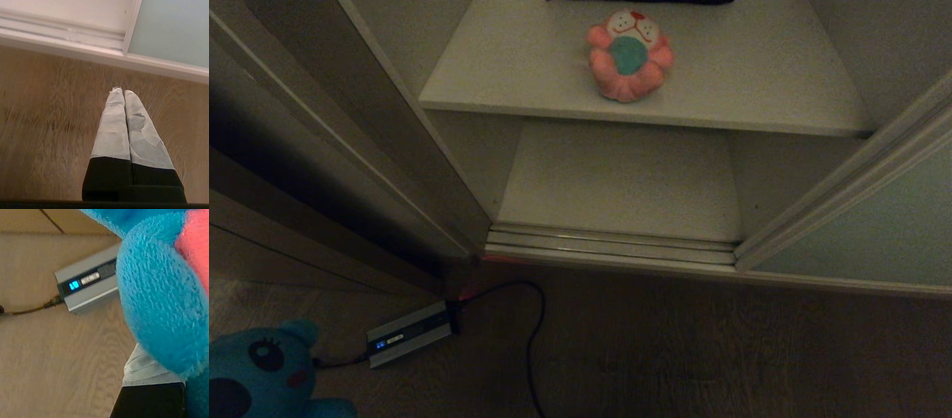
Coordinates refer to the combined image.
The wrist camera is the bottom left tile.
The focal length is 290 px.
The vector from the spot at pixel (69,356) to the wooden floor near (2,359) has a length of fifteen centimetres.
The camera sees the wooden floor near (2,359) at a depth of seventy-four centimetres.
From the lens, the spot at pixel (2,278) is about seventy-seven centimetres away.
The camera is separated from the spot at pixel (67,390) by sixty-eight centimetres.
